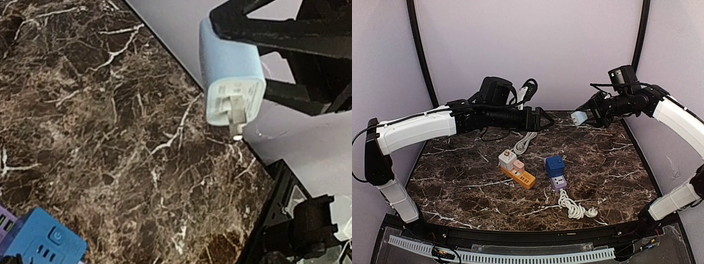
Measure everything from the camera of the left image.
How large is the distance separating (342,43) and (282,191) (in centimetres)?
57.0

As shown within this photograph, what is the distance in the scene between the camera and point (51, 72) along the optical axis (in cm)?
44.8

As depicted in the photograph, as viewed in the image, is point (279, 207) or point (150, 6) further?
point (150, 6)

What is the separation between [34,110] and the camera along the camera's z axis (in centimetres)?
40.5

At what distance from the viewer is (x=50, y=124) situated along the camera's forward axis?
41.3 cm

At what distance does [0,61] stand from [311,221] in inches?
19.65

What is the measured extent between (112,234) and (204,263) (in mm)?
155

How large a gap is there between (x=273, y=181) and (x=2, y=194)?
0.521 metres

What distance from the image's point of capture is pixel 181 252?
455mm

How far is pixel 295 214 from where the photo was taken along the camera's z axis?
50.2cm

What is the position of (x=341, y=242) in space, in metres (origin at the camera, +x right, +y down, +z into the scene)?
(0.251, 0.168, 0.452)

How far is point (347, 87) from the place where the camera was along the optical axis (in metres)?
0.177

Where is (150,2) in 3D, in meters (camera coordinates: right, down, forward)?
(-0.051, -0.273, 0.674)

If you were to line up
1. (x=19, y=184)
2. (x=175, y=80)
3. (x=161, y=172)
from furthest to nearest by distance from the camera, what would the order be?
1. (x=175, y=80)
2. (x=161, y=172)
3. (x=19, y=184)

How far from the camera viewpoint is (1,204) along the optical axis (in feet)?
1.083

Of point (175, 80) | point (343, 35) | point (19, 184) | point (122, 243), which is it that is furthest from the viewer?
point (175, 80)

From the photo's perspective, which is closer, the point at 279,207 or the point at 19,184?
the point at 19,184

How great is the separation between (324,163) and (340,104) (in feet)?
1.767

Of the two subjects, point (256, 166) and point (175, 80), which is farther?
point (256, 166)

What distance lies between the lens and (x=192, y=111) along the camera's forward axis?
60.5 cm

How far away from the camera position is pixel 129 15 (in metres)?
0.617

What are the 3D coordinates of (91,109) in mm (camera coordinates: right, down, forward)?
(-119, -31, 465)

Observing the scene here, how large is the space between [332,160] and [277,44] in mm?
604
